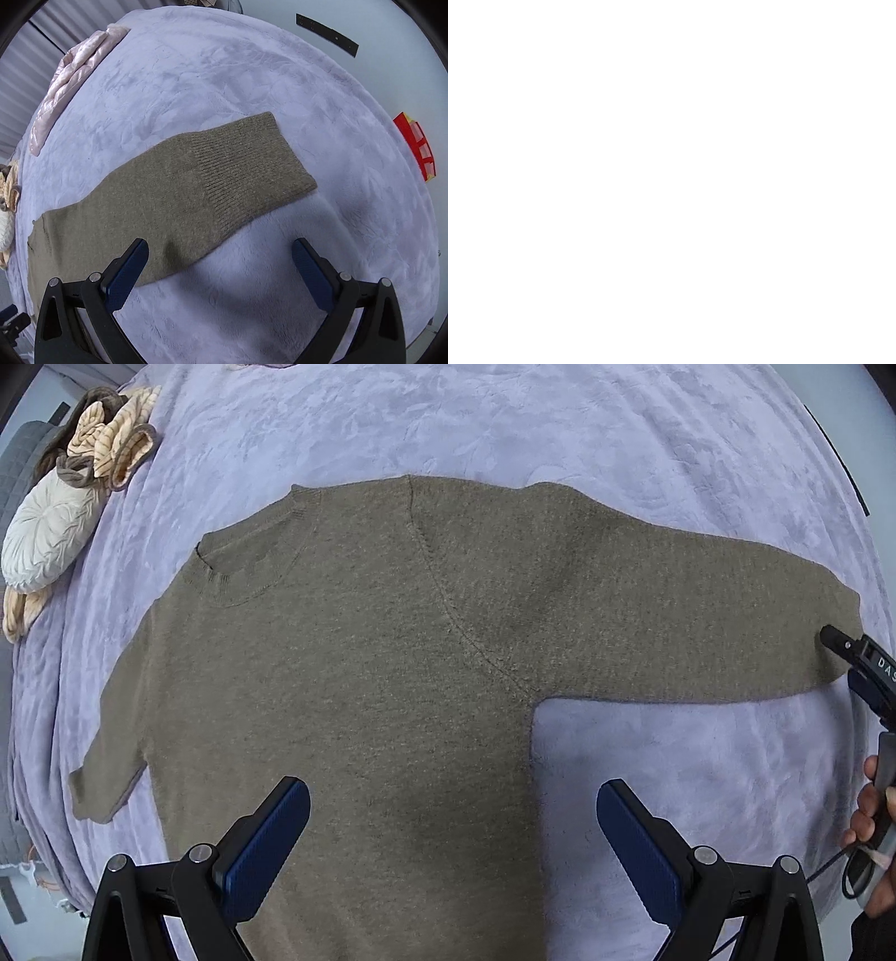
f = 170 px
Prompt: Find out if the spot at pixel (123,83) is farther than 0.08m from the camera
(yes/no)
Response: Yes.

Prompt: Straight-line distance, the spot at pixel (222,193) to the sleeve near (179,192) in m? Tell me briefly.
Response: approx 0.033m

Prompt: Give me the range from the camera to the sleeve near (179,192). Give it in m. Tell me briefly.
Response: Roughly 0.123m.

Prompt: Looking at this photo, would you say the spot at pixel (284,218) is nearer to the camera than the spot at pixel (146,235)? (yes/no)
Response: Yes.

